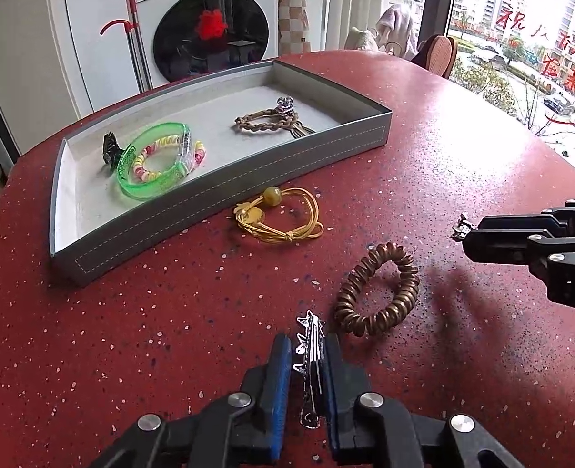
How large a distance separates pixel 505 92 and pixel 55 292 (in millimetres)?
4992

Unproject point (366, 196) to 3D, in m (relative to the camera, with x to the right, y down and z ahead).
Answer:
(0.059, -0.029, 0.216)

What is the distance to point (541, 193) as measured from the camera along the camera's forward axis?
23.2cm

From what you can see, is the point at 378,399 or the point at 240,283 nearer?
the point at 378,399

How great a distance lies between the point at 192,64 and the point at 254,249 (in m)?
1.213

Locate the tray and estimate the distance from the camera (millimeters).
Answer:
[217,192], 194 millimeters

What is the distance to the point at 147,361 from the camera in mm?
136

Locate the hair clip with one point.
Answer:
(310, 361)

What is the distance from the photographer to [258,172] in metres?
0.202

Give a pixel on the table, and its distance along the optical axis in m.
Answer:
[112, 323], 0.151 m

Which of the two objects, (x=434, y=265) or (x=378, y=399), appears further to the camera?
(x=434, y=265)

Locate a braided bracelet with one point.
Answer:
(269, 120)

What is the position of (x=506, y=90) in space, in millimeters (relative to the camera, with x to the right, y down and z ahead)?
(3162, -2268, 3096)

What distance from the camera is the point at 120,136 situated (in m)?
0.300

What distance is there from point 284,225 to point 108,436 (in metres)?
0.170

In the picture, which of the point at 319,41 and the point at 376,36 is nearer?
the point at 376,36

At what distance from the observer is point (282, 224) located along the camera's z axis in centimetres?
19.8

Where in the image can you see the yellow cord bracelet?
(279, 221)

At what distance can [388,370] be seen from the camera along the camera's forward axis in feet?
0.428

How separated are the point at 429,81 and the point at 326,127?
30.8 centimetres

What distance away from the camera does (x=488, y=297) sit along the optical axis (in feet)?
0.508

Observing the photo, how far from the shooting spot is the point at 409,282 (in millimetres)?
152
